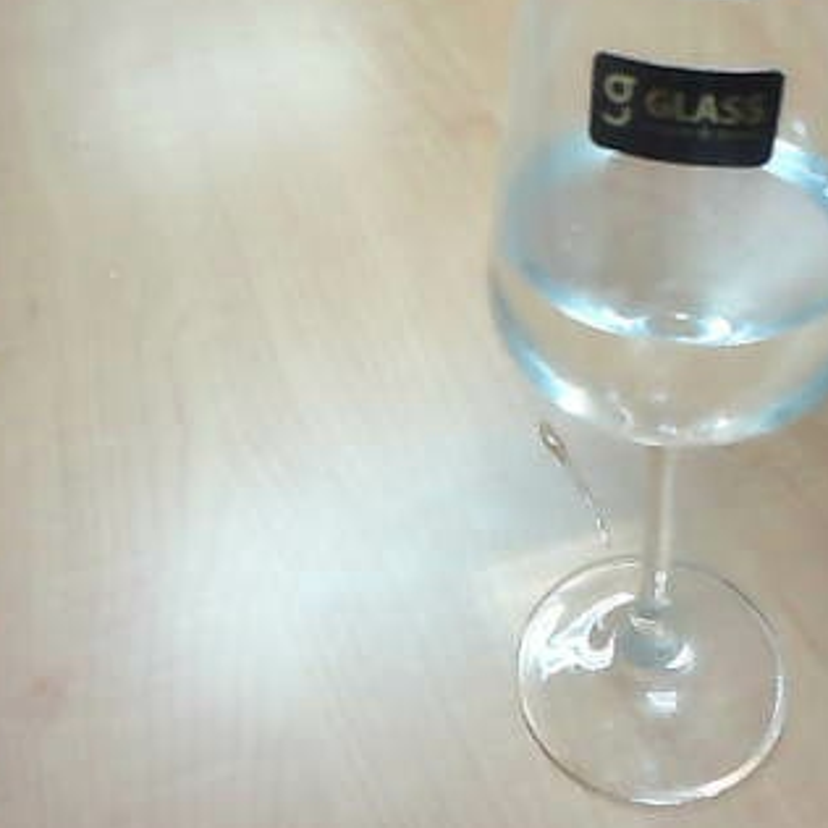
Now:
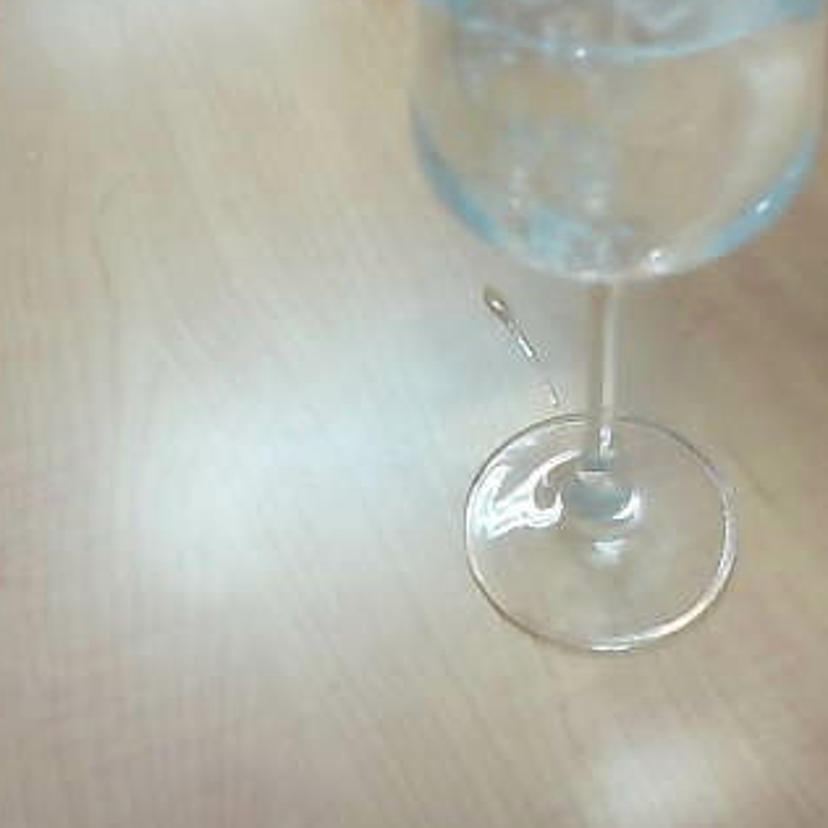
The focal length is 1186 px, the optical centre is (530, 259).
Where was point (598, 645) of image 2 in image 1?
[649, 799]
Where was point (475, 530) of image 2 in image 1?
[528, 670]
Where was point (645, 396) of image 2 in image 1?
[697, 541]
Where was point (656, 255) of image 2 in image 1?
[715, 427]
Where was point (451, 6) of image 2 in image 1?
[534, 191]
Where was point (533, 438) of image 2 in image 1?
[587, 579]
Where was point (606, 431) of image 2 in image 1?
[660, 576]
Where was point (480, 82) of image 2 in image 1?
[558, 261]
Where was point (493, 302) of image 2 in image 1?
[550, 438]
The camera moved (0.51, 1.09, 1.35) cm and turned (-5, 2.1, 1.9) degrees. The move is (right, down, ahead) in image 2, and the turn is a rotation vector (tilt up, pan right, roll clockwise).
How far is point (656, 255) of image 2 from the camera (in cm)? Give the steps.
Match in image 1: (715, 427)
Lens distortion: small
Without the rotation = (715, 427) rotated by (5, -2.1, -1.9) degrees = (673, 316)
Shift in y = 316 - 255 = 61 px
Pixels from centre = 316 - 259 = 57 px
Depth = (focal length * move down - pixels from centre * move ahead) / shift = (1186 * 1.09 - 57 * 1.35) / 61 = (1292.74 - 76.95) / 61 = 1215.79 / 61 = 19.9 cm
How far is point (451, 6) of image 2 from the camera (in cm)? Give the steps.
Match in image 1: (534, 191)
Lens distortion: small
Without the rotation = (534, 191) rotated by (5, -2.1, -1.9) degrees = (486, 87)
Shift in y = 87 - 6 = 81 px
Pixels from centre = 87 - 259 = -172 px
Depth = (focal length * move down - pixels from centre * move ahead) / shift = (1186 * 1.09 - (-172) * 1.35) / 81 = (1292.74 - (-232.2)) / 81 = 1524.94 / 81 = 18.8 cm
